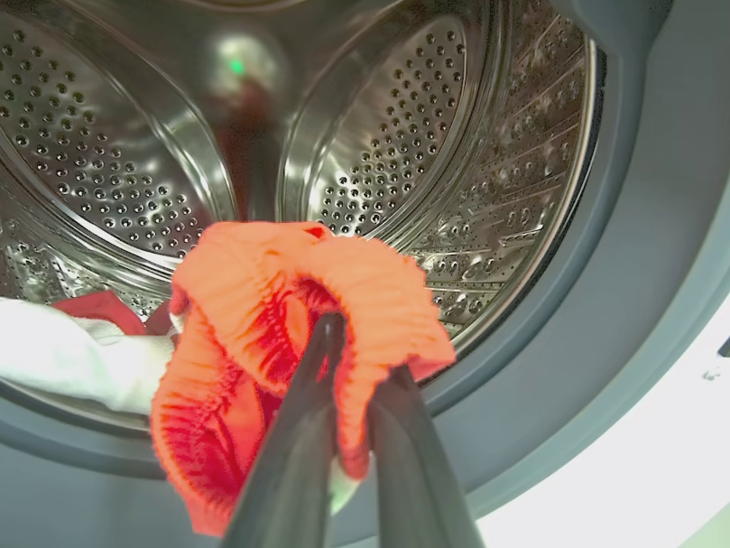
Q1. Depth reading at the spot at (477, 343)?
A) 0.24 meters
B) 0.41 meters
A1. A) 0.24 meters

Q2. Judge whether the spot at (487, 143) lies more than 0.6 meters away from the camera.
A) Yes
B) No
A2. B) No

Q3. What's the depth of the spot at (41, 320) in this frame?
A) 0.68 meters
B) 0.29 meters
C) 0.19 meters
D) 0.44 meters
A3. C) 0.19 meters

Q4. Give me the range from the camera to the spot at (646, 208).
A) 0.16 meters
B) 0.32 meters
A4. A) 0.16 meters

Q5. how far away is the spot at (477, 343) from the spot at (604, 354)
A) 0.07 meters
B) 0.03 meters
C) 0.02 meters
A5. A) 0.07 meters

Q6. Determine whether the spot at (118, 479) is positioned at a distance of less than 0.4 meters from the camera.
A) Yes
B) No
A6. A) Yes

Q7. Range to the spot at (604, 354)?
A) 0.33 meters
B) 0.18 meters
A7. B) 0.18 meters

